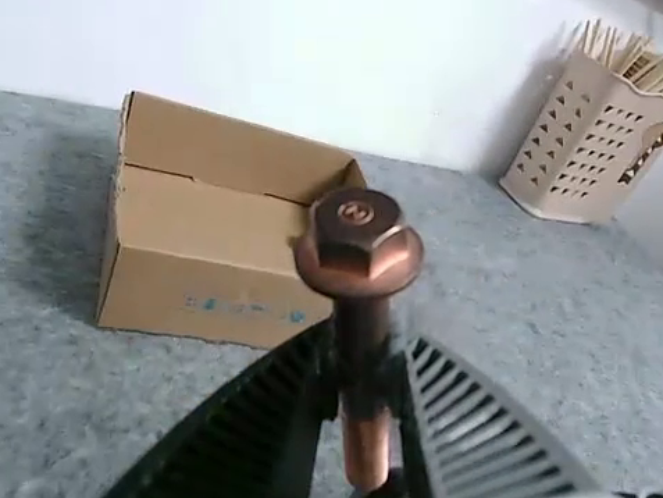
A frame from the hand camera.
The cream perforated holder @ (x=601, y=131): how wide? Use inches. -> Something like 4.8 inches.
